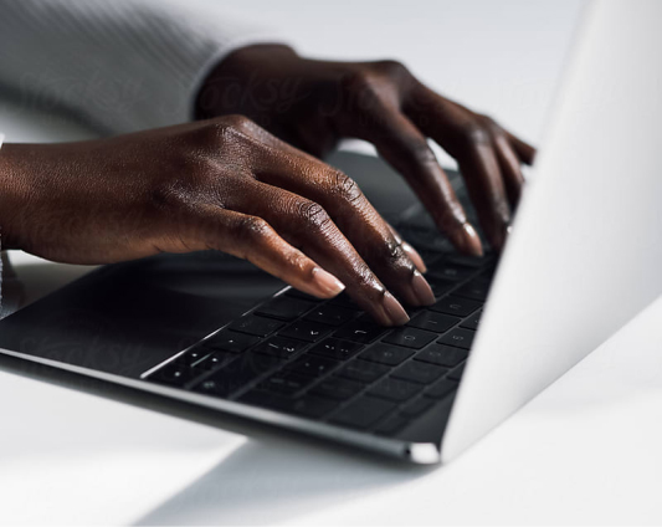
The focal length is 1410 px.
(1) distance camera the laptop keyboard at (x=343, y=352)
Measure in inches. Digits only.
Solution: 22
